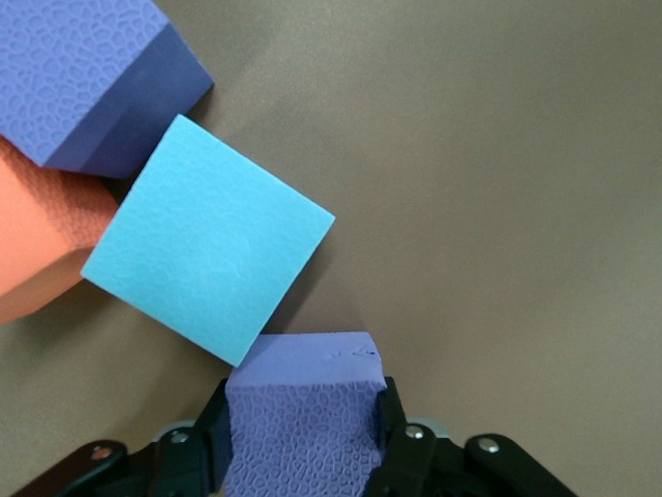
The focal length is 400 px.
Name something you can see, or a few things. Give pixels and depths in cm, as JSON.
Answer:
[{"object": "purple block", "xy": [302, 413], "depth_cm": 13.8}, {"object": "blue block", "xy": [207, 250], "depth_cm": 12.7}]

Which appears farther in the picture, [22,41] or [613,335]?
[613,335]

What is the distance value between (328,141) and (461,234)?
0.078 meters

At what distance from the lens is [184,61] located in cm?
14.3

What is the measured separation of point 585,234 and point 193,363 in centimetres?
20.2

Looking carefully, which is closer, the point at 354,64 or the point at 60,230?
the point at 60,230

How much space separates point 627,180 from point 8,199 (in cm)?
25.8

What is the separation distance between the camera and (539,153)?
0.192 meters

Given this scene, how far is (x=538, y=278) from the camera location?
19.9 cm

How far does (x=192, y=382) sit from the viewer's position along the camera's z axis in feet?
0.624

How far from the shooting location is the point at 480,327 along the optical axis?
0.654 feet

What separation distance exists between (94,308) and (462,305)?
6.89 inches

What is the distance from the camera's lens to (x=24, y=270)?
0.413ft

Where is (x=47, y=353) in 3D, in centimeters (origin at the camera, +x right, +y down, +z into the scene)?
(-13.3, 4.8, 18.4)

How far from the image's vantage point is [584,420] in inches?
8.23

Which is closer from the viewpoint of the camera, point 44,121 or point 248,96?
point 44,121

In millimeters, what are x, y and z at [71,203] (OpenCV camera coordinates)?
(-95, -17, 144)

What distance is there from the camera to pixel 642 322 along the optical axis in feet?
0.674
